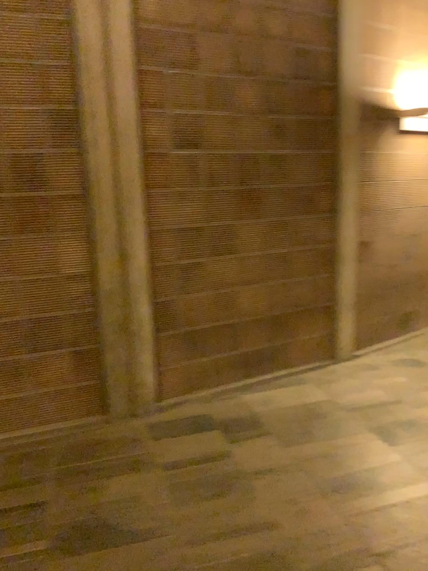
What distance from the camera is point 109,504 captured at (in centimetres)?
243

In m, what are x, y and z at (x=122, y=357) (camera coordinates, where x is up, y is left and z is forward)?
(-0.50, 0.63, 3.26)

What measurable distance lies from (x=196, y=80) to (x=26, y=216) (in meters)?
1.43

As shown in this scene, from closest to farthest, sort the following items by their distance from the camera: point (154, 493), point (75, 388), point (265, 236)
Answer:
point (154, 493)
point (75, 388)
point (265, 236)

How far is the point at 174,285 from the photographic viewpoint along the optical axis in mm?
3367

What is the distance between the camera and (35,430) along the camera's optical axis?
3135mm

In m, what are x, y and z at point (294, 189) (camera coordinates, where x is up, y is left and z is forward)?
(0.74, -0.62, 3.72)

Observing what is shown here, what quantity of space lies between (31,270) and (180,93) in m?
1.50

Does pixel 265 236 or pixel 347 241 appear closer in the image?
pixel 265 236

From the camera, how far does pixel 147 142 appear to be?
3107 millimetres

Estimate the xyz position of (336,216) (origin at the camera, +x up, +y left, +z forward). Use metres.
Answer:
(0.56, -1.02, 3.97)

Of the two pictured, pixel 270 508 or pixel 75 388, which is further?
pixel 75 388

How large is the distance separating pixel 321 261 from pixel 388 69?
1734mm

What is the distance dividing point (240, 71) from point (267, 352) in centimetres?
212

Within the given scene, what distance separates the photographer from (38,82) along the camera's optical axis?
110 inches

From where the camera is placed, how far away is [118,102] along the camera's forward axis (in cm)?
297

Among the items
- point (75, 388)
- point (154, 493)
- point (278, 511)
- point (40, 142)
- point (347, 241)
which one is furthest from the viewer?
point (347, 241)

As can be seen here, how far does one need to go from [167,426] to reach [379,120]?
10.00 feet

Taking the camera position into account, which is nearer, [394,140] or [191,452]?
[191,452]

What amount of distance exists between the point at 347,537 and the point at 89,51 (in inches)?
116

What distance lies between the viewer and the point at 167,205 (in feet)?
10.7

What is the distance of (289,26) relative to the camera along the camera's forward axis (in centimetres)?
346

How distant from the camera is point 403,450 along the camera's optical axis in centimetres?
279
